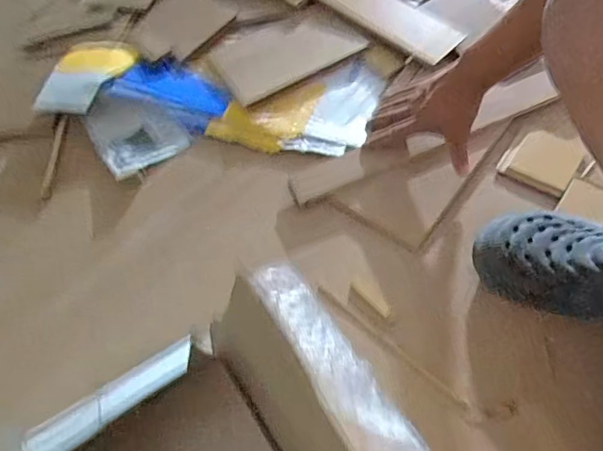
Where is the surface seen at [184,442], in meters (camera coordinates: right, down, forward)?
(-0.133, 0.246, 0.532)

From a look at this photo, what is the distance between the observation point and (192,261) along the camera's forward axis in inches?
26.84

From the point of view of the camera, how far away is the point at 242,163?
729 mm

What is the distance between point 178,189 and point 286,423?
1.233ft

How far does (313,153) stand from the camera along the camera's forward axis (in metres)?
0.73

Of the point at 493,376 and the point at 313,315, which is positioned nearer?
the point at 313,315

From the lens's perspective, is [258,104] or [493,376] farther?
[258,104]

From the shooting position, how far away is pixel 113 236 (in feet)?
2.35

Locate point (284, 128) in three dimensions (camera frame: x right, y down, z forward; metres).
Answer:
(-0.027, -0.155, 0.749)

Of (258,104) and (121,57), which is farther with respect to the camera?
(121,57)

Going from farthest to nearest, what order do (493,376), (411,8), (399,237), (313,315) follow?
(411,8) > (399,237) > (493,376) > (313,315)

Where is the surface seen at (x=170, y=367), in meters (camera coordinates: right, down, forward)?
(-0.126, 0.137, 0.452)

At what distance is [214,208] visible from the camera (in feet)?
2.27

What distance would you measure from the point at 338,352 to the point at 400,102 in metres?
0.42

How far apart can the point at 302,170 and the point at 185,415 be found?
1.241 feet

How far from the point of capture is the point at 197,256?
679 millimetres

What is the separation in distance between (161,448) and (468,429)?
344mm

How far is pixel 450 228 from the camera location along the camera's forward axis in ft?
2.15

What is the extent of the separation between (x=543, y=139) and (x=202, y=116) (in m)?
0.53

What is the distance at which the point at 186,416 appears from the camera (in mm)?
540

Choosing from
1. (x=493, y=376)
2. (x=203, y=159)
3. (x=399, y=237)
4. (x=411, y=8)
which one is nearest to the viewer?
(x=493, y=376)

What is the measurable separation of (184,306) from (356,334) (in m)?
0.26

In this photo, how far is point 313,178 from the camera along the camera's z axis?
2.315ft
